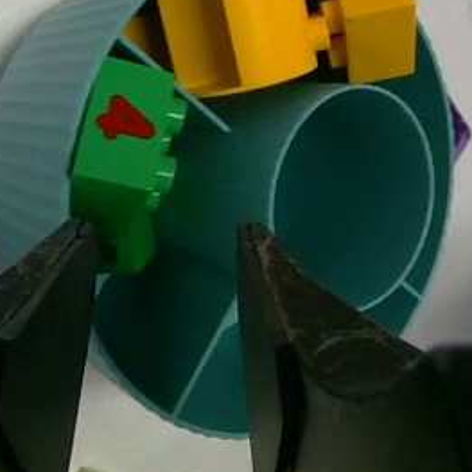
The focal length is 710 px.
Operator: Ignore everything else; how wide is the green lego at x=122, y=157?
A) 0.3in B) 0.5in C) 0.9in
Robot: C
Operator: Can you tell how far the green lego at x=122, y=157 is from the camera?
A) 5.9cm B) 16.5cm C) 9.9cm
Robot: B
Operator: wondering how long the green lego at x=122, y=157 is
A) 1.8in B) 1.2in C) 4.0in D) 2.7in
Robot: A
